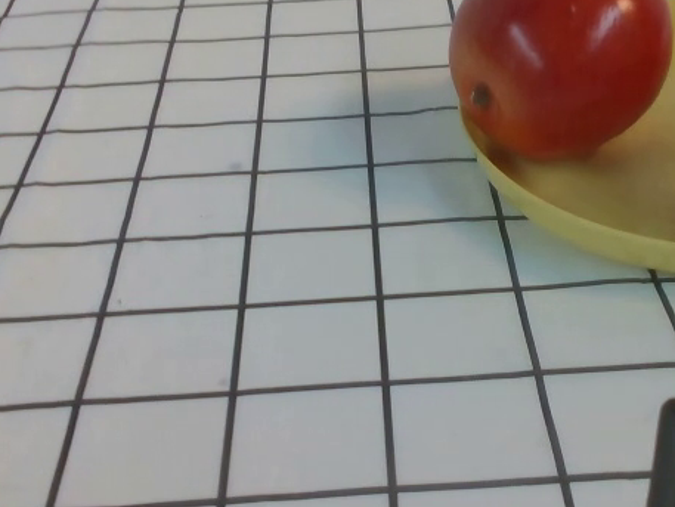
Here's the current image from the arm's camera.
(1) what is distance of the spot at (284, 139) to the camera
Solution: 39.0 centimetres
(2) Can you tell how far the spot at (210, 121) is from the camera?
Solution: 40.5 centimetres
(3) How far away does the spot at (374, 160) sit from the point where this was shot?
Solution: 37.2 centimetres
(4) I want to know how far the spot at (257, 142) is from the camera.
Solution: 38.9 centimetres
